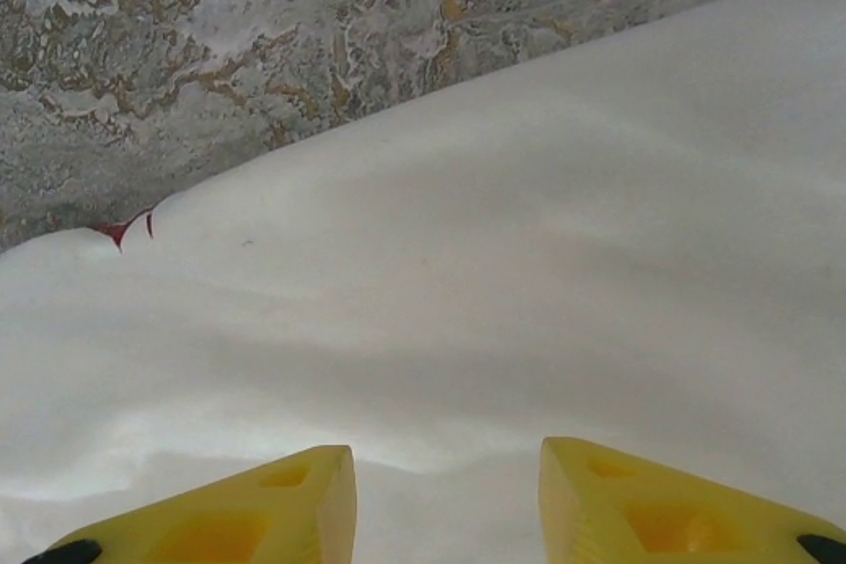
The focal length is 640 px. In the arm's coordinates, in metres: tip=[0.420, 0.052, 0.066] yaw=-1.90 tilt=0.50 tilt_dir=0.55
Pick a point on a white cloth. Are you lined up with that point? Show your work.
White cloth: at (569, 263)
Spot straight below the gripper: (534, 365)
Gap right in the image ≈ 0.008 m
Gap up in the image ≈ 0.024 m
Image right, in the arm's axes = (cos(yaw), sin(yaw)) = (cos(-1.90), sin(-1.90)) = (-0.323, -0.946)
Image up, in the arm's axes = (-sin(yaw), cos(yaw)) = (0.946, -0.323)
Move = gap right × image right + gap up × image up = 0.008 × (-0.323, -0.946) + 0.024 × (0.946, -0.323) = (0.020, -0.015) m
Target = tip + move = (0.420, 0.052) + (0.020, -0.015) = (0.440, 0.037) m
Distance to move = √(0.020² + (-0.015)²) = 0.025 m
Lined up (within 0.02 m)? 0.025 ≥ 0.02, so no
